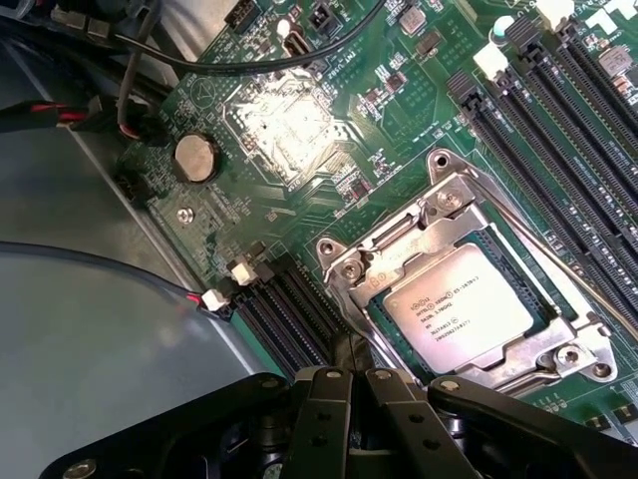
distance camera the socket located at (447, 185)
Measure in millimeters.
about 138 millimetres
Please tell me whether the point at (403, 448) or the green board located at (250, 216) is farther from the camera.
the green board located at (250, 216)
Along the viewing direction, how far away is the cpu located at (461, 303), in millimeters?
about 143 millimetres
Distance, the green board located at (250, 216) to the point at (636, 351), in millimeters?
about 153 millimetres
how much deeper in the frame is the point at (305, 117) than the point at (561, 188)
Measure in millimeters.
about 25 millimetres
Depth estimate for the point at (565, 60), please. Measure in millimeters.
about 119 millimetres
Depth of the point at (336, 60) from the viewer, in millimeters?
about 147 millimetres
